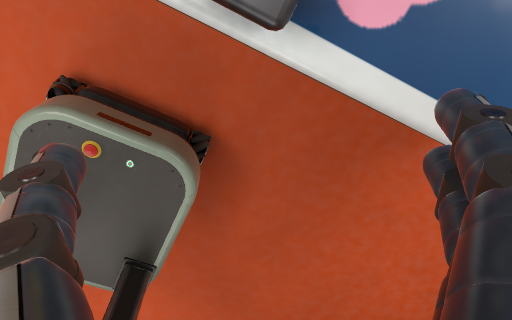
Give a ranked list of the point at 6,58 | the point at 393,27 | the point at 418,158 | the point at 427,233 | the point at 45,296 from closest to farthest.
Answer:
the point at 45,296 < the point at 393,27 < the point at 6,58 < the point at 418,158 < the point at 427,233

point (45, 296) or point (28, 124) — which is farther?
point (28, 124)

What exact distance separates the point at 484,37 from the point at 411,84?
0.184 ft

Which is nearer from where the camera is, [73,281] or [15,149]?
[73,281]

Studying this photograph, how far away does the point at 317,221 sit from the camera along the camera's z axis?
4.250ft

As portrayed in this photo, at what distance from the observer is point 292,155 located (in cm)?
115.7

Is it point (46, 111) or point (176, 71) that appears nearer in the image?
point (46, 111)

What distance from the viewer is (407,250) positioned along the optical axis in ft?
4.555

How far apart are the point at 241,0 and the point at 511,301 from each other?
0.516 feet

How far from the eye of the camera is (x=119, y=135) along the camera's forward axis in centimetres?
82.0

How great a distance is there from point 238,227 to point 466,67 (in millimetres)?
1122

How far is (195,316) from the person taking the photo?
151.3 cm

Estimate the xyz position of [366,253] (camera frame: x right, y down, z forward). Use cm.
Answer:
(46.3, 39.2, 138.5)

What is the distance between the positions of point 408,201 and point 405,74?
1.157 m

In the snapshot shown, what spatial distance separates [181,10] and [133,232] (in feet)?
2.797

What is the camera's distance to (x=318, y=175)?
1199 mm

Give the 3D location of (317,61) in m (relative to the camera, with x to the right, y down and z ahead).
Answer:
(0.044, -0.070, 0.235)

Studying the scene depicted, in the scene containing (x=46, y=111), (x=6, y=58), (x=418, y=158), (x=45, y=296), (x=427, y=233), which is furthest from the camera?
(x=427, y=233)

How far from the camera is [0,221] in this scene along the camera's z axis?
8.6 centimetres

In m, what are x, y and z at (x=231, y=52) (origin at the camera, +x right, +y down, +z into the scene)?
(-0.073, -0.322, 0.989)

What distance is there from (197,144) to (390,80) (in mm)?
812

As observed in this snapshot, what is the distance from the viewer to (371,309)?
1.548 metres

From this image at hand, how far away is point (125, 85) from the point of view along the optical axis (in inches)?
40.10
